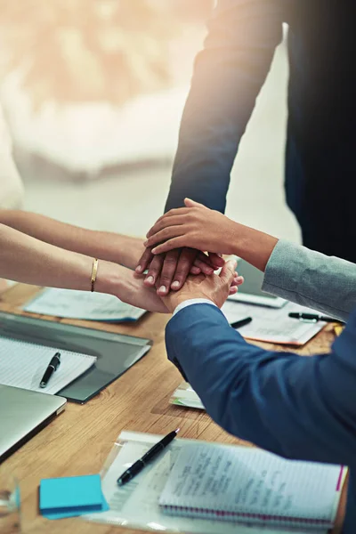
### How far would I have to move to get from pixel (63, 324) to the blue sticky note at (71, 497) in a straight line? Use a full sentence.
Going straight from pixel (63, 324) to the blue sticky note at (71, 497) covers 57 centimeters.

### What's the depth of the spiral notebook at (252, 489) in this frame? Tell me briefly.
The spiral notebook at (252, 489) sits 130 centimeters from the camera.

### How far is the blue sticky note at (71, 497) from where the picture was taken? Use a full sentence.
The distance between the lens and the blue sticky note at (71, 497) is 129 centimeters.

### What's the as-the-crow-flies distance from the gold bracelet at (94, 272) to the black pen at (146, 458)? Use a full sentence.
The gold bracelet at (94, 272) and the black pen at (146, 458) sit about 48 centimeters from each other.

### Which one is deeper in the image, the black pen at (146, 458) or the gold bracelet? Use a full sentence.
Of the gold bracelet and the black pen at (146, 458), the more distant from the viewpoint is the gold bracelet.

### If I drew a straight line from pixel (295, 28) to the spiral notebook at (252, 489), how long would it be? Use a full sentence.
The estimated distance from the spiral notebook at (252, 489) to pixel (295, 28) is 113 centimeters.

